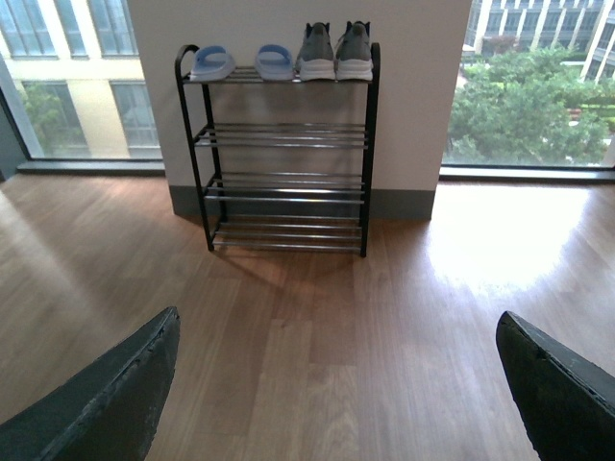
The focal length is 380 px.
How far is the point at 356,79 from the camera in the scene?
36.61 inches

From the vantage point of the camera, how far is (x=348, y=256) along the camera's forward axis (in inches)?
45.16

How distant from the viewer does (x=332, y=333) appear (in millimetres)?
878

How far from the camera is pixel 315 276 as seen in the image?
41.98 inches

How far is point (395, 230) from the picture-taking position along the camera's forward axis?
1282 millimetres

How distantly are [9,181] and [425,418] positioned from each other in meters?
1.91

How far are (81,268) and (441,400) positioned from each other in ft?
3.34

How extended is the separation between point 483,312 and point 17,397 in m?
1.03

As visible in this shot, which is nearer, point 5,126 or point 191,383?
point 191,383

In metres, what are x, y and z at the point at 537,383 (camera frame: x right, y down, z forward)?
(0.050, 0.033, 0.083)

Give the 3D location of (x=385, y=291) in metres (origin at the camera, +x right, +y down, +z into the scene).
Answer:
(0.205, 0.149, 1.008)

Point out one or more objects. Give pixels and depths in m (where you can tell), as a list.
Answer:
- pale blue slides (212, 69): 0.982 m
- grey sneakers (355, 48): 0.914 m
- shoe rack (277, 155)

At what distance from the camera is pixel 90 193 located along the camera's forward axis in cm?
155.8

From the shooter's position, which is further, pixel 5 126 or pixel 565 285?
pixel 5 126

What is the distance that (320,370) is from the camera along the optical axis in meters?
0.80

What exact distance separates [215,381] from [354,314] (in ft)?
1.16

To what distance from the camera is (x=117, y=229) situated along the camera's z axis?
4.284 ft
